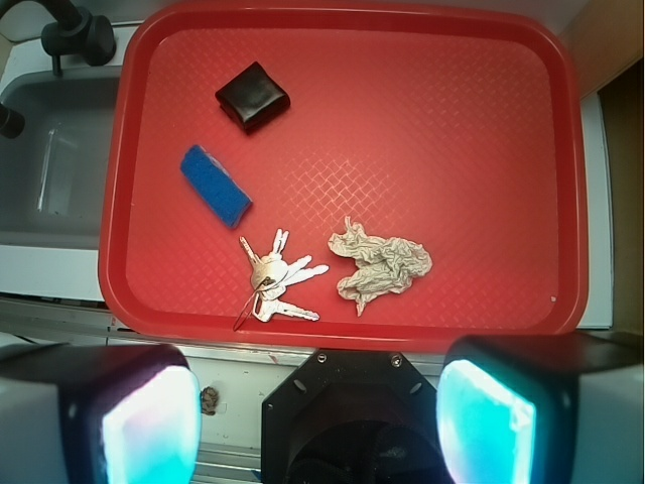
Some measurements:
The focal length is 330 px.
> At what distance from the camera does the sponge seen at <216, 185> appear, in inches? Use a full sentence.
The camera's distance to the sponge seen at <216, 185> comes out to 10.6 inches.
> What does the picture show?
A robot gripper is above a red tray with a few small objects on it, next to a sink.
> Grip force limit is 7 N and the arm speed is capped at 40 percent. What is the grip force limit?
The grip force limit is 7 N.
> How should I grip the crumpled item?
Close the gripper gently around its middle so it isn't crushed further.
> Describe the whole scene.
A red tray holds a black folded-looking item, a blue sponge-like block, a bunch of keys and a crumpled pale item. A grey sink with a black tap is on the left. The gripper's glowing fingertips show at the bottom.
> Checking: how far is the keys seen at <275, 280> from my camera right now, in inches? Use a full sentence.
From where the picture was taken, the keys seen at <275, 280> are about 10.9 inches away.
